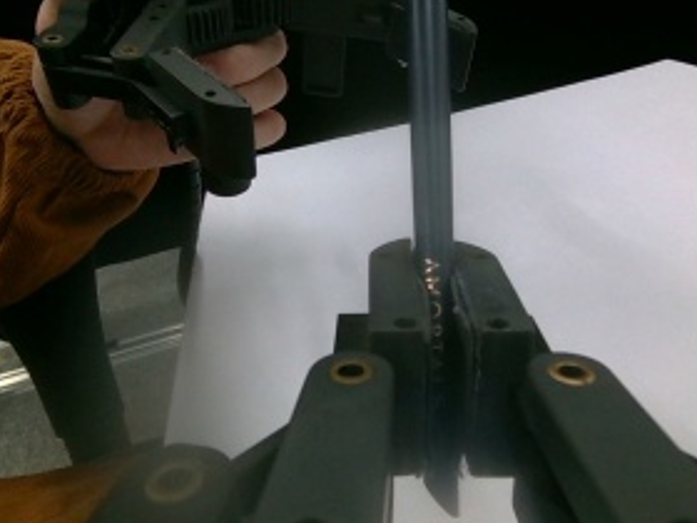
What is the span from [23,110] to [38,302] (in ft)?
0.680

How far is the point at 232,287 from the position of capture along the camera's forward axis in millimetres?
360

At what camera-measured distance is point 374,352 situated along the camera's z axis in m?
0.079

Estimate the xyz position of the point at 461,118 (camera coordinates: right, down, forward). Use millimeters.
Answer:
(113, -142, 526)

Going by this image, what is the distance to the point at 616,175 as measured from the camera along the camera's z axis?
1.238 ft

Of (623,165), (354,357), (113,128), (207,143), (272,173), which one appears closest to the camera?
(354,357)

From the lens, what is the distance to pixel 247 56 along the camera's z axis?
0.215 m

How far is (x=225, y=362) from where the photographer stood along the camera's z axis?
0.300 m

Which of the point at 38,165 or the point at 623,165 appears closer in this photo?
the point at 38,165

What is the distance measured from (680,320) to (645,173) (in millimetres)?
156

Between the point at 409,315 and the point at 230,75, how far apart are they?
163mm

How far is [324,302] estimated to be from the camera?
32.6cm

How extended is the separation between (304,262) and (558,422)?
31.1cm

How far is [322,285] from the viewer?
0.341m

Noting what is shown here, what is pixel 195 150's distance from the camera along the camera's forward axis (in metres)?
0.149

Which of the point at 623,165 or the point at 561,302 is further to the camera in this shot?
the point at 623,165

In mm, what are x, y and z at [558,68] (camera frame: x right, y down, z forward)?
(332, -304, 825)
